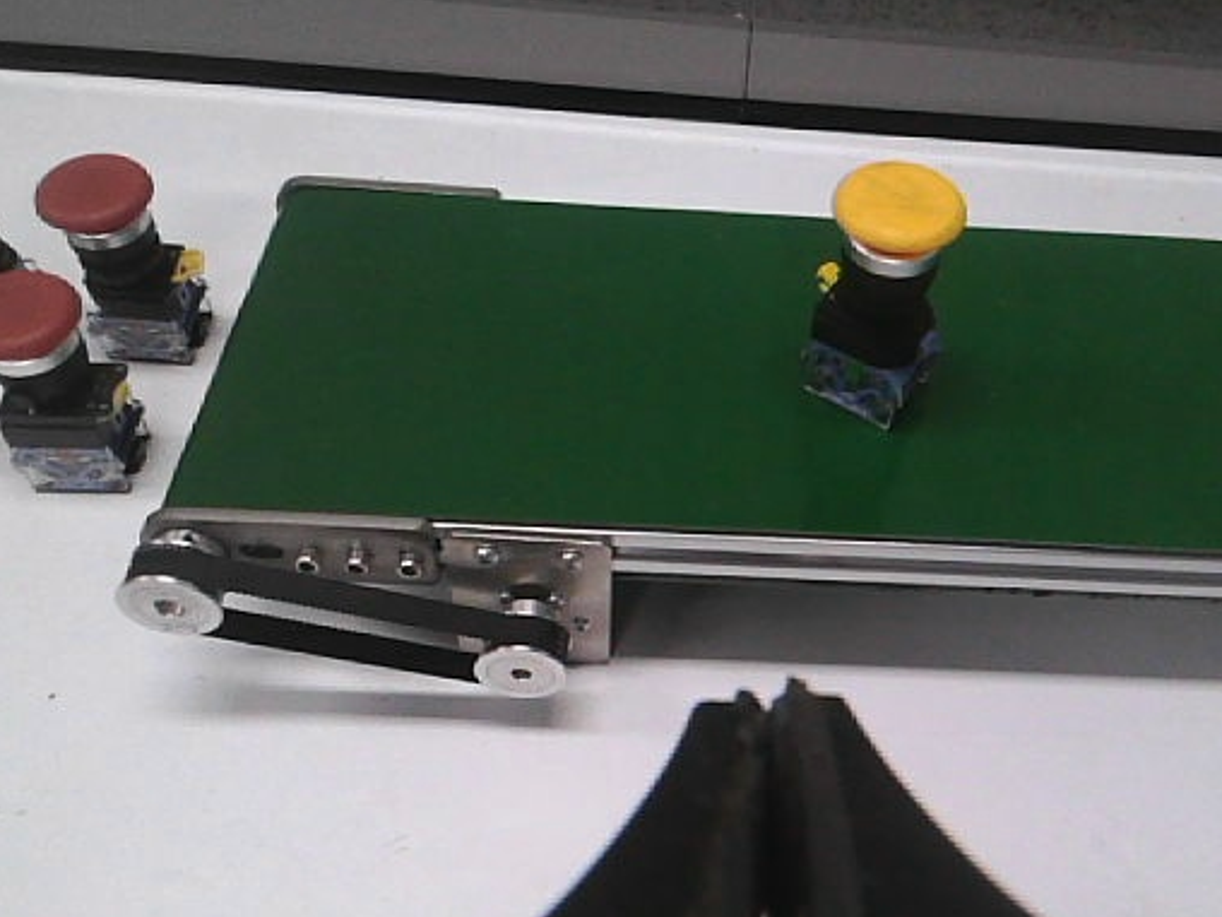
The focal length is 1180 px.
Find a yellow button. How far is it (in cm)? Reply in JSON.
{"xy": [900, 208], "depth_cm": 32.5}
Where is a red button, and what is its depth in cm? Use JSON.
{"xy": [99, 191], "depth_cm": 40.9}
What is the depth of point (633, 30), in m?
0.560
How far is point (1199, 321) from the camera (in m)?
0.420
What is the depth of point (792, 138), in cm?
58.7
